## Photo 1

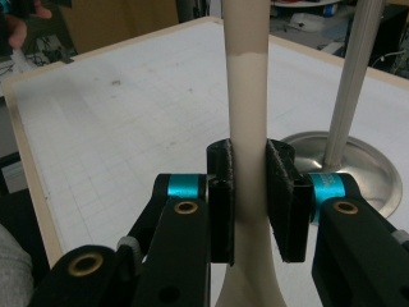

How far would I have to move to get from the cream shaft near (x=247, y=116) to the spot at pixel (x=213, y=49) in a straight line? 566 mm
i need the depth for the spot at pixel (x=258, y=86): 87 mm
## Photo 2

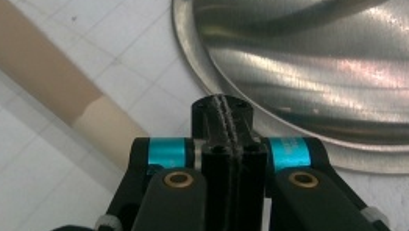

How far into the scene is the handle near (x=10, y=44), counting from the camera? 123 mm
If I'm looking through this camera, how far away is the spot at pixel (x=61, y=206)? 104 mm
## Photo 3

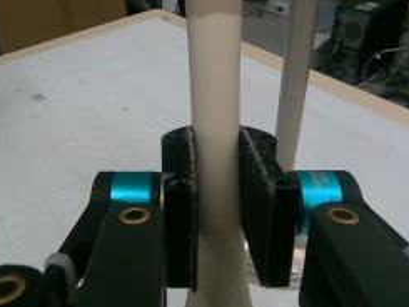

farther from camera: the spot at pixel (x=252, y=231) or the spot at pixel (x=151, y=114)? the spot at pixel (x=151, y=114)
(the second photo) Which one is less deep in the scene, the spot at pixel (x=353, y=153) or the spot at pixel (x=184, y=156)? the spot at pixel (x=184, y=156)
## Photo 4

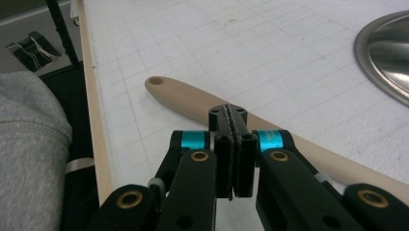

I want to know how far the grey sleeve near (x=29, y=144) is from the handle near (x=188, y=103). 160 mm
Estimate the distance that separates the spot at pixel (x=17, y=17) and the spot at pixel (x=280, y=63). 2795 mm
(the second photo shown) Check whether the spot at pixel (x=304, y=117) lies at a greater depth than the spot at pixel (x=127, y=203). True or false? true
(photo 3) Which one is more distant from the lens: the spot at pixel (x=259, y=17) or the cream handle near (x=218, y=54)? the spot at pixel (x=259, y=17)
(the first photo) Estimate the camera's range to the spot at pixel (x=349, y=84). 226 mm
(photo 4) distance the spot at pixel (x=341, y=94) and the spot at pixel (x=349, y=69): 30 mm
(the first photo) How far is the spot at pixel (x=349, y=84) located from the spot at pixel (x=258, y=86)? 178 mm
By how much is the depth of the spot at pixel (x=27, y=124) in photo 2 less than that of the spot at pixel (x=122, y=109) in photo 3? 405 mm
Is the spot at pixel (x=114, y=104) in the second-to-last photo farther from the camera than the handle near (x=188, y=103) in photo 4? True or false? true
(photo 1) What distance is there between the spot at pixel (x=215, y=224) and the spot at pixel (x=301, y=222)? 23 mm
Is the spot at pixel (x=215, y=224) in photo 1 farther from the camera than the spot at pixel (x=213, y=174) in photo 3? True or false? false
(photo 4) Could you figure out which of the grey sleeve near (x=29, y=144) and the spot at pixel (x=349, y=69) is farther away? the grey sleeve near (x=29, y=144)
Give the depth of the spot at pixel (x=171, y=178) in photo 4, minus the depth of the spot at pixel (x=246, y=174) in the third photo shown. -24 mm
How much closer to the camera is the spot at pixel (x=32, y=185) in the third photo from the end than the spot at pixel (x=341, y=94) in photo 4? 45 mm
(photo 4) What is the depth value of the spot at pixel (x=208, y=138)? 78 mm
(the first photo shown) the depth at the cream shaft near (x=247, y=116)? 90 mm
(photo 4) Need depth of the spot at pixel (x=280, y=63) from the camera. 183 mm
